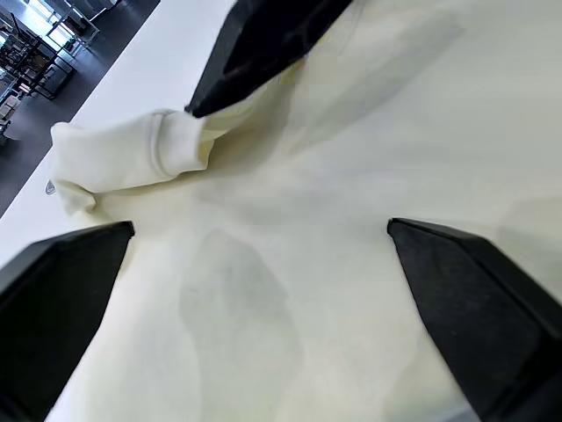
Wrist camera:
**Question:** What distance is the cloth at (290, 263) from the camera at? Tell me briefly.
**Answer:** From where the picture was taken, the cloth at (290, 263) is about 11.6 cm away.

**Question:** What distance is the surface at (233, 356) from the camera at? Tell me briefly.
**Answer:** From where the picture was taken, the surface at (233, 356) is about 11.0 cm away.

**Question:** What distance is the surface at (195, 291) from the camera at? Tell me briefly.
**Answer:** From where the picture was taken, the surface at (195, 291) is about 13.7 cm away.

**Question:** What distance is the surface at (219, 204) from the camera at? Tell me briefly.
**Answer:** From where the picture was taken, the surface at (219, 204) is about 15.1 cm away.

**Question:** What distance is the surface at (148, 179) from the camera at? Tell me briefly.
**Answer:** From where the picture was taken, the surface at (148, 179) is about 16.4 cm away.

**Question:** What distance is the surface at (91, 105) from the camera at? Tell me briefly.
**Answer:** From where the picture was taken, the surface at (91, 105) is about 42.1 cm away.

